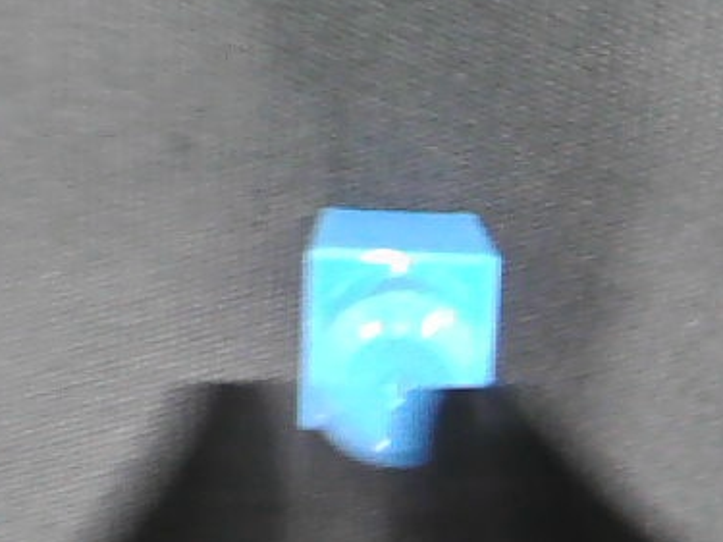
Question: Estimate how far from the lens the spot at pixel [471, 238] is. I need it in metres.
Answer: About 0.171 metres.

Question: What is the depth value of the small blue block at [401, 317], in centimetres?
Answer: It's roughly 15.8 centimetres from the lens.

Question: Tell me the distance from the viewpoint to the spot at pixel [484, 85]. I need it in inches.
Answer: It's roughly 7.4 inches from the lens.

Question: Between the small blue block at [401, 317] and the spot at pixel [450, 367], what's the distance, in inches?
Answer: Looks like 0.5 inches.

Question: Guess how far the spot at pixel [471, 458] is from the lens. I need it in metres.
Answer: Around 0.106 metres.

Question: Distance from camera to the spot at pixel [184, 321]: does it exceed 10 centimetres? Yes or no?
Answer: Yes

